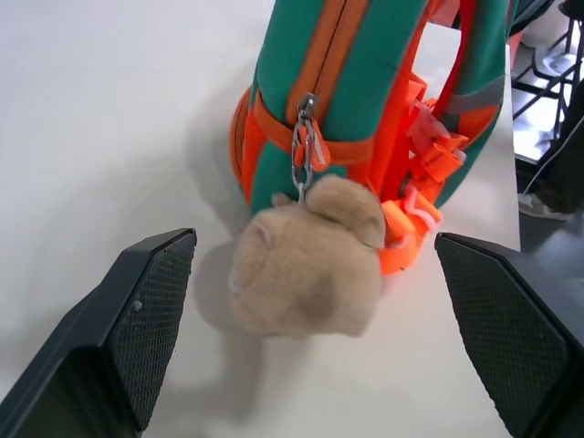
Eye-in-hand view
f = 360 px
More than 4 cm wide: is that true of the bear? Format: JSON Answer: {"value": true}
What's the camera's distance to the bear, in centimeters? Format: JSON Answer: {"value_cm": 13.6}
